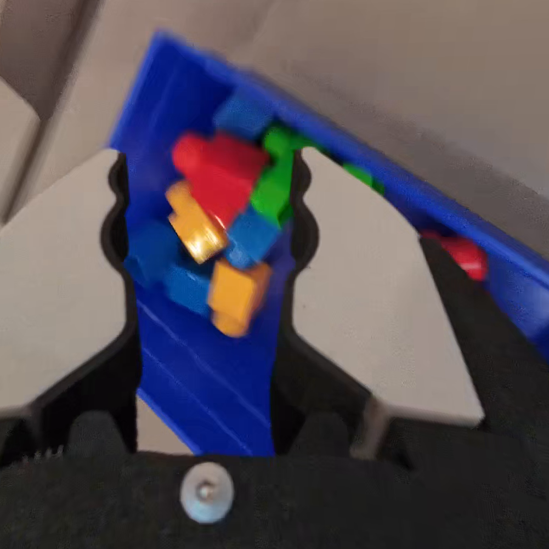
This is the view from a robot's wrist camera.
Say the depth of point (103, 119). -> about 359mm
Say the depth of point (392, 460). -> about 72mm
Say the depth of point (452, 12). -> about 245mm
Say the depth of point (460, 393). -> about 72mm
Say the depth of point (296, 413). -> about 330mm
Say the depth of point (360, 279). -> about 86mm
